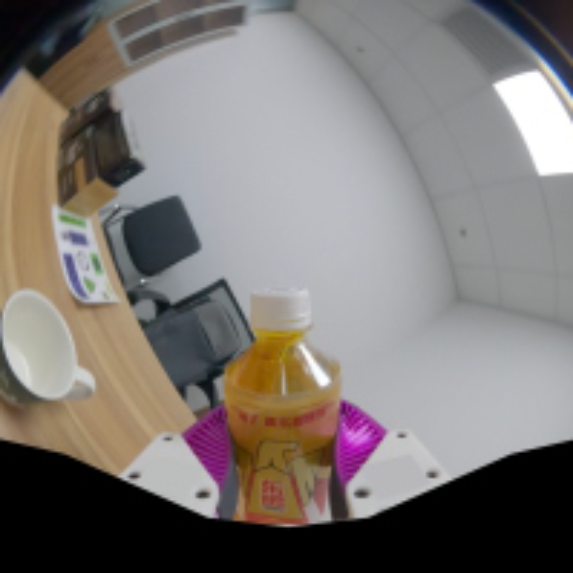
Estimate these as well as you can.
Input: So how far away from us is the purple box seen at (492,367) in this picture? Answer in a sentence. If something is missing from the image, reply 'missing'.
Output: missing
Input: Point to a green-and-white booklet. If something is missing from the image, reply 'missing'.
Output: (82,254)
